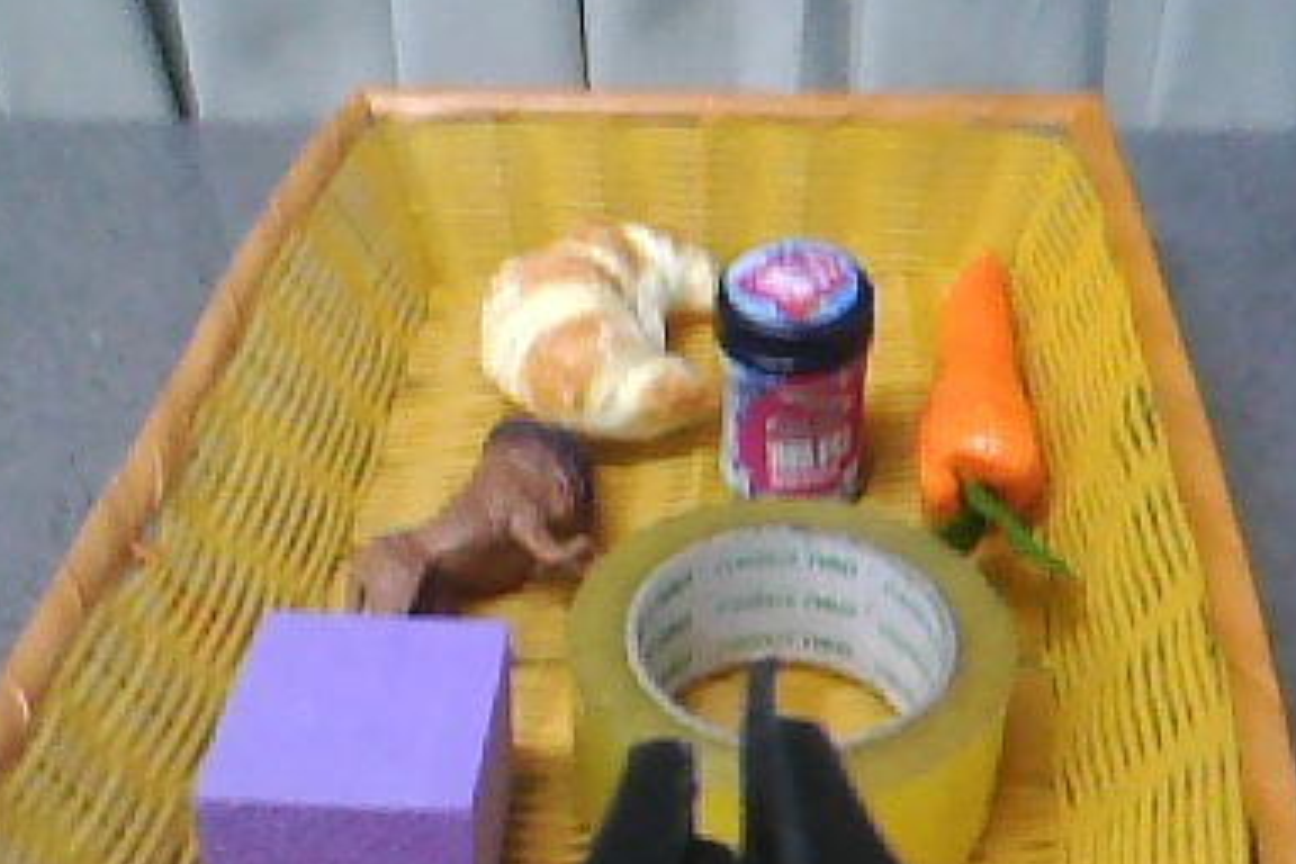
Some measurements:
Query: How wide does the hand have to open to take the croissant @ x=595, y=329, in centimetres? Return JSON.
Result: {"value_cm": 6.7}
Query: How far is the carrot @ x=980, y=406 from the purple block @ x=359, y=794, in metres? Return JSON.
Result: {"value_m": 0.234}
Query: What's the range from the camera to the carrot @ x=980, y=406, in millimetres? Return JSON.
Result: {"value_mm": 507}
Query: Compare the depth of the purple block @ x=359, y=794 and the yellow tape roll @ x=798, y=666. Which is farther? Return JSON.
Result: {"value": "yellow tape roll"}
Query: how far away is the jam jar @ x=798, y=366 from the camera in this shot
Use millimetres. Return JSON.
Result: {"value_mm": 485}
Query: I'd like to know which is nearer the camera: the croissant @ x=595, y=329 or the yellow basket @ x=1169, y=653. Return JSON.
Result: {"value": "yellow basket"}
